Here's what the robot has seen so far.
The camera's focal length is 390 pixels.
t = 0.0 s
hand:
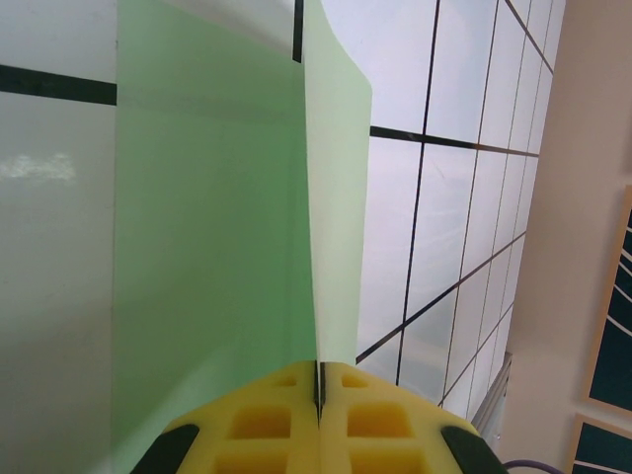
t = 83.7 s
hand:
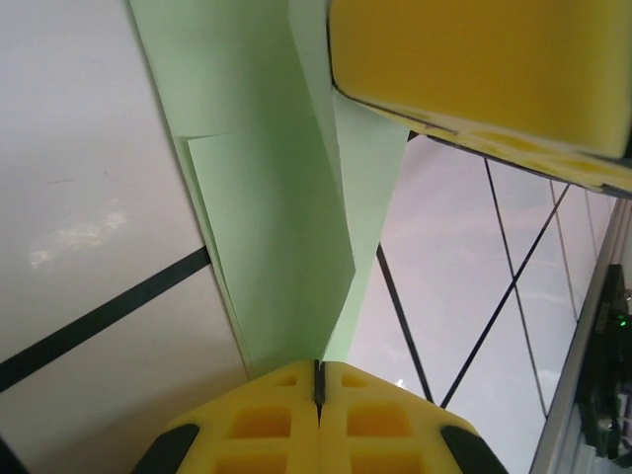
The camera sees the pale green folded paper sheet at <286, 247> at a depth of 3.8 in.
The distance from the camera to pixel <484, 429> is 6.9 in.
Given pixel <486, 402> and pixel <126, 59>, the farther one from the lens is pixel <486, 402>.
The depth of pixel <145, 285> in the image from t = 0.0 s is 3.4 in.
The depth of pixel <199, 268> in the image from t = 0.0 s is 3.8 in.
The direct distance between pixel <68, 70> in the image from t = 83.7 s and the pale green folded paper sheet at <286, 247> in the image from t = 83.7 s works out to 2.2 in.
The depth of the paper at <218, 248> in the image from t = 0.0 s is 3.9 in.
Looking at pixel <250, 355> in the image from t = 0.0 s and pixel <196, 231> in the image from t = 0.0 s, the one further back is pixel <250, 355> in the image from t = 0.0 s.
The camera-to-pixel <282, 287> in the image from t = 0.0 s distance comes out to 4.9 in.
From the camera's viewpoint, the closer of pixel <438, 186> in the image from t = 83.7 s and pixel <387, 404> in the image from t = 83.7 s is pixel <387, 404> in the image from t = 83.7 s.
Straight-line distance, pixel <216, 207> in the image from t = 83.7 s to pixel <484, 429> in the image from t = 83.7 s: 6.4 in.
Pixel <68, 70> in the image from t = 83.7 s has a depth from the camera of 2.7 in.
